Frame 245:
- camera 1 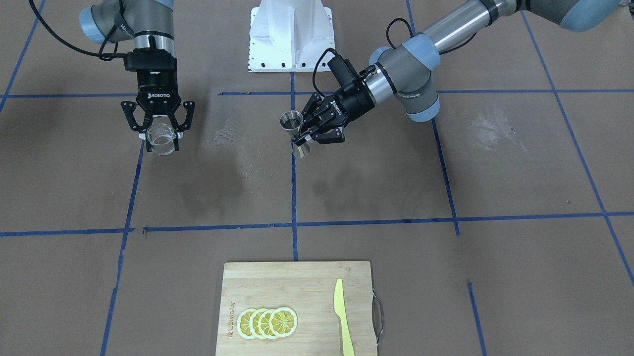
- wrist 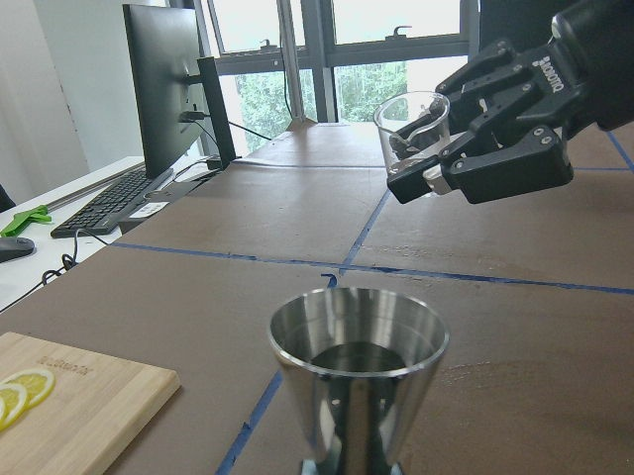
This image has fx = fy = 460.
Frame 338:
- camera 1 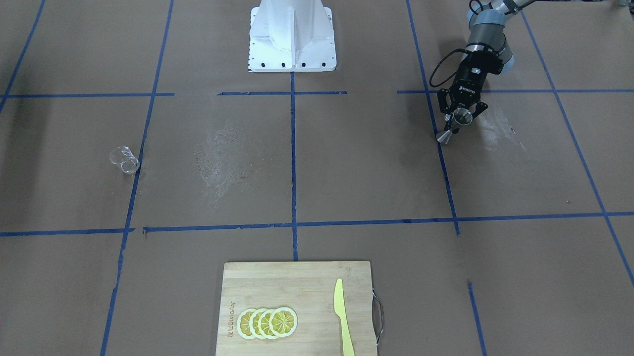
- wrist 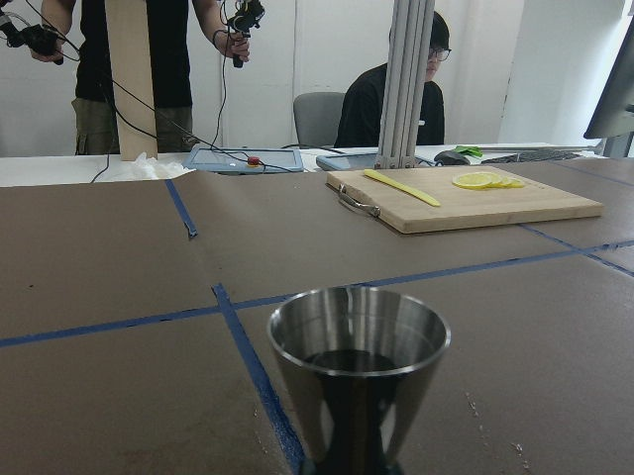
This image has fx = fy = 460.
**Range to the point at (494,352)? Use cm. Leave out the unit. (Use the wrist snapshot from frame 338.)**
32.9

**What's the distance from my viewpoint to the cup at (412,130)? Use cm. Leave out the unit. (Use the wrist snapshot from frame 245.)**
31.4

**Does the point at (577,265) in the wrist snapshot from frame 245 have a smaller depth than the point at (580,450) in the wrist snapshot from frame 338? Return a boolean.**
False

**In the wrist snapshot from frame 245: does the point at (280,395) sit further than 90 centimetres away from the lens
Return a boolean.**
False

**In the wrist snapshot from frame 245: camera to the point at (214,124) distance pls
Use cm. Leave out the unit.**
112.8

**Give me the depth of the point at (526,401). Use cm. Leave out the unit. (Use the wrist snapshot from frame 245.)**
37.4

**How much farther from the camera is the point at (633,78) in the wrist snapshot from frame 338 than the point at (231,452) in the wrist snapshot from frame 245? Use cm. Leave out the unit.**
77.2

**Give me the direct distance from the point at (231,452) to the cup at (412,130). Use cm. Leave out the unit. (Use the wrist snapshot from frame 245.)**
27.9

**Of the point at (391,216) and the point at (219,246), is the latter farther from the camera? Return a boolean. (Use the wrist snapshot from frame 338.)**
False

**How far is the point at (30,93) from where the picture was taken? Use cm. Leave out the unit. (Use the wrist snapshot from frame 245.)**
210.4

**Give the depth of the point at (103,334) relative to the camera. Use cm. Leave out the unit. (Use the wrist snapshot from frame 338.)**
32.6

